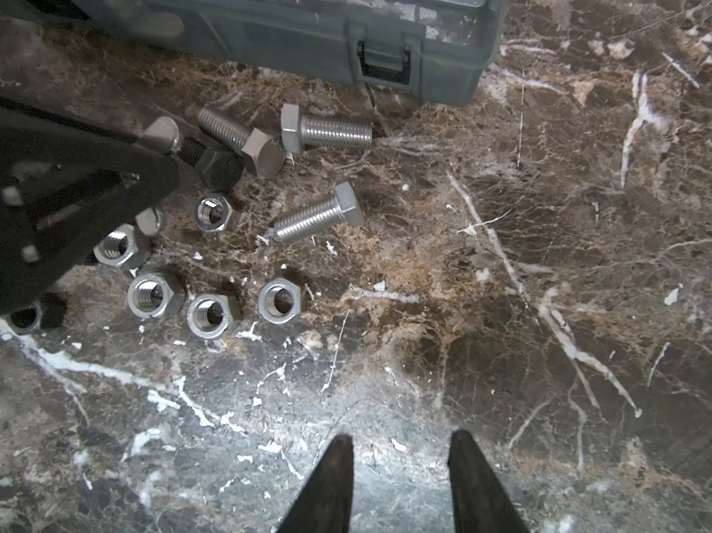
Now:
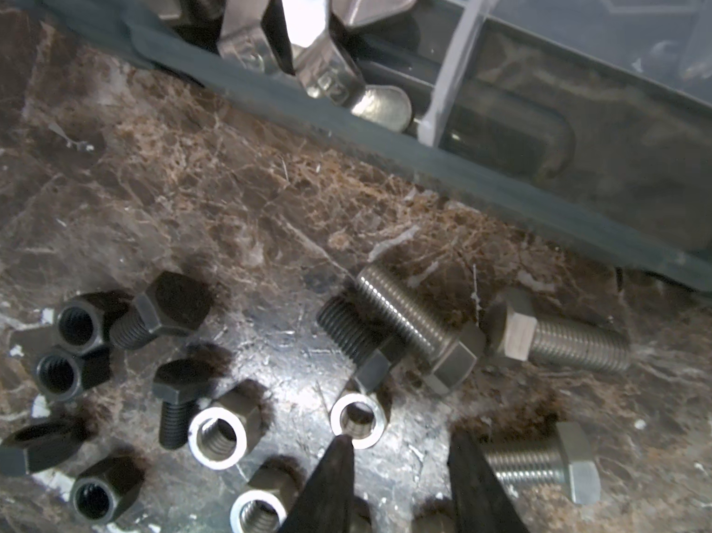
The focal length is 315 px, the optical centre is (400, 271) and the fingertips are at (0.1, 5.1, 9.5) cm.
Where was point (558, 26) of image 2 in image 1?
out of view
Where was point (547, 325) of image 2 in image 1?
[313, 120]
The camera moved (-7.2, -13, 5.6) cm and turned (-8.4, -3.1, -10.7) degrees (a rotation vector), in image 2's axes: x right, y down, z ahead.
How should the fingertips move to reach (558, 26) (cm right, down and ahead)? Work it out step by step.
In image 1: out of view, so can't triangulate
Depth by eye ≈ 10.7 cm
Right of the camera ≈ 5.4 cm
Down from the camera ≈ -7.8 cm
From the fingertips = (right, down, depth) - fingertips = (5.4, -7.8, 10.7) - (0.1, 5.1, 9.5) = (5.3, -12.9, 1.2) cm
Between the fingers? no
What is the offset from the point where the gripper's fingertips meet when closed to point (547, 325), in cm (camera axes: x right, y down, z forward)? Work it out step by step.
In image 1: (313, 120)
Lens distortion: small, but non-square pixels can throw off triangulation
Depth by eye ≈ 10.9 cm
Right of the camera = (x - centre x) · depth / focal length = (547 - 400) · 10.9 / 315 = 5.1 cm
Down from the camera = (y - centre y) · depth / focal length = (325 - 271) · 10.9 / 315 = 1.9 cm
From the fingertips = (right, down, depth) - fingertips = (5.1, 1.9, 10.9) - (0.1, 5.1, 9.5) = (5.0, -3.2, 1.4) cm
Between the fingers? no
